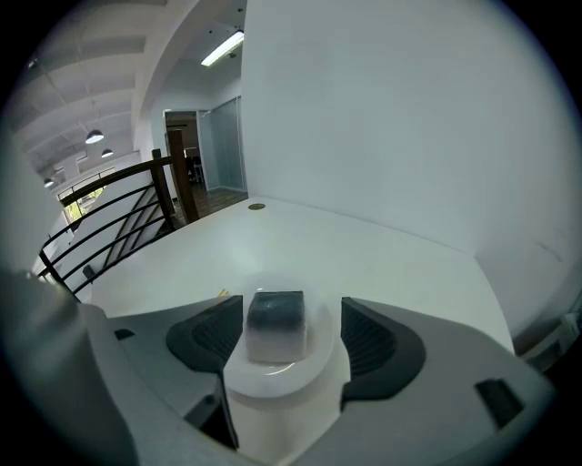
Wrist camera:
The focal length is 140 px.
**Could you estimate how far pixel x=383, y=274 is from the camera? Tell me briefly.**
Estimated at 23.7 cm.

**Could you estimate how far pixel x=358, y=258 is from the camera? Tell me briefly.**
Estimated at 28.1 cm.

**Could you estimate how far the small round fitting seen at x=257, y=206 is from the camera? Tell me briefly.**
Estimated at 51.4 cm.

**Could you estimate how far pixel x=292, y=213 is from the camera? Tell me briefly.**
Estimated at 46.1 cm.

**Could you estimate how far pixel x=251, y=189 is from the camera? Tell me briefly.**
Estimated at 60.7 cm.

